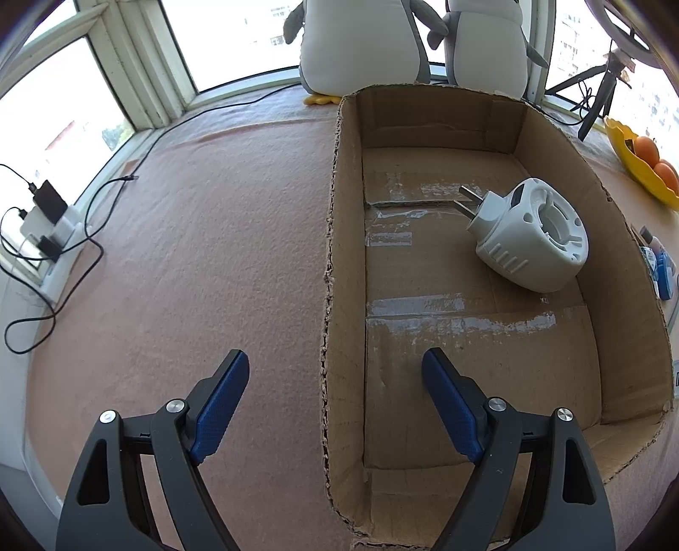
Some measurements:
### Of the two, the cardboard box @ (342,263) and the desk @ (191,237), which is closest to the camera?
cardboard box

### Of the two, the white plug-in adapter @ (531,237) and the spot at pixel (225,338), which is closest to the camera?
white plug-in adapter @ (531,237)

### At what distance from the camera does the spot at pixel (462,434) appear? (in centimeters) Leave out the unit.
6.6

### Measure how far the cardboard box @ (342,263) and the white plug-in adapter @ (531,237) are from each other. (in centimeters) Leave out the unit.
8.8

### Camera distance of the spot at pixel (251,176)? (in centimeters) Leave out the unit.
22.4

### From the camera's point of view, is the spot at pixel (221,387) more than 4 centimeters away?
Yep

